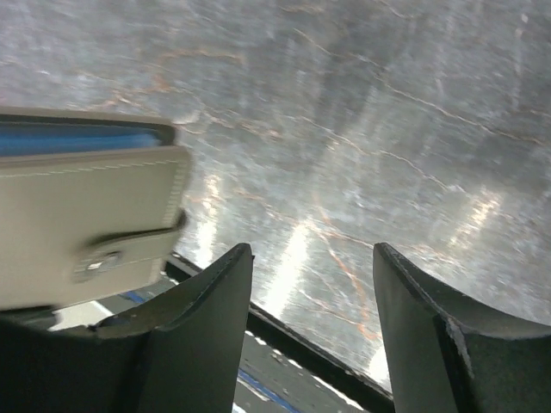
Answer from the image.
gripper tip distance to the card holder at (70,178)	3in
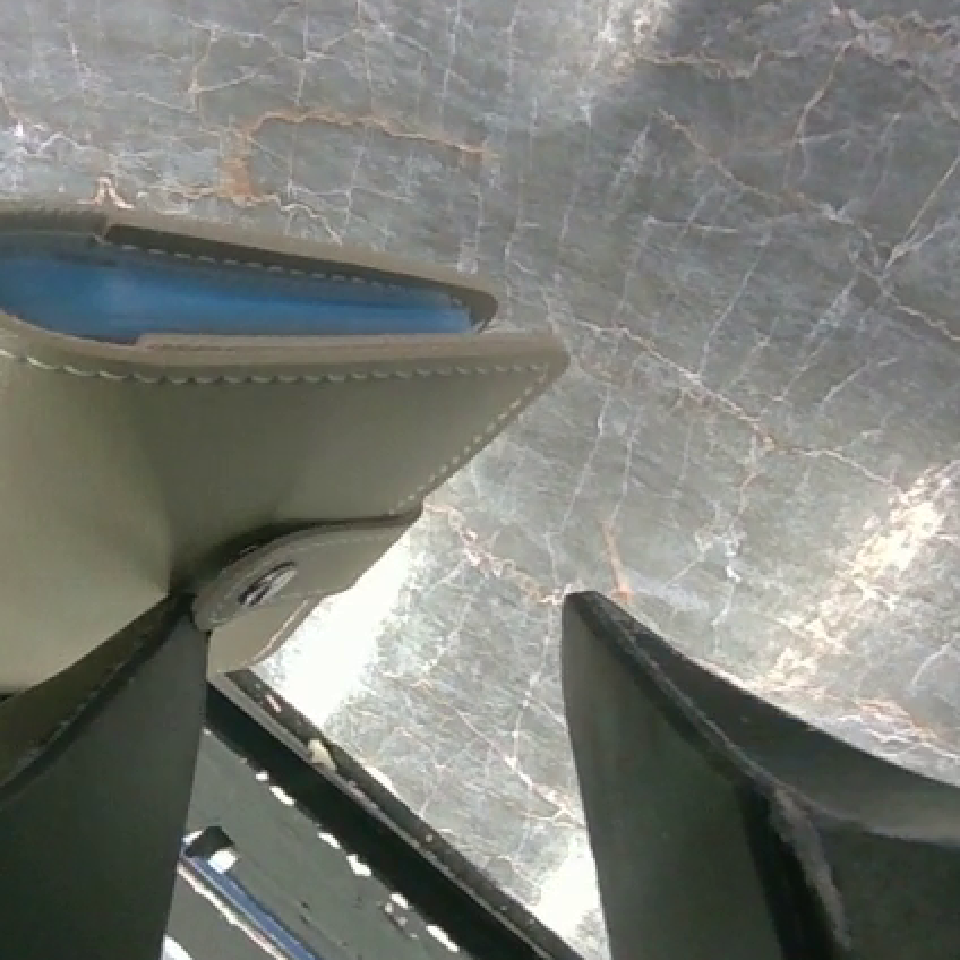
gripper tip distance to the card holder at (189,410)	2in
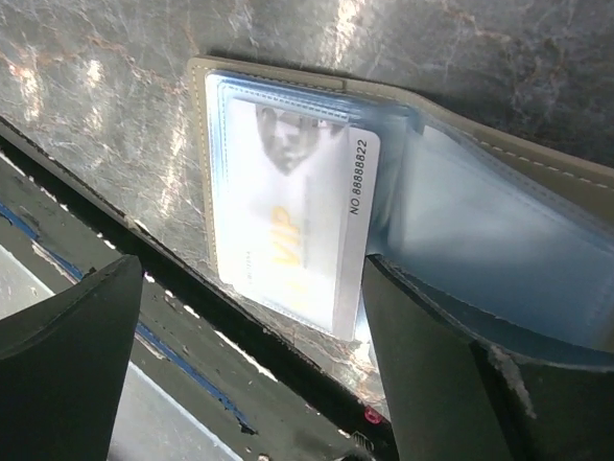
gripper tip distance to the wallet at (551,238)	3in
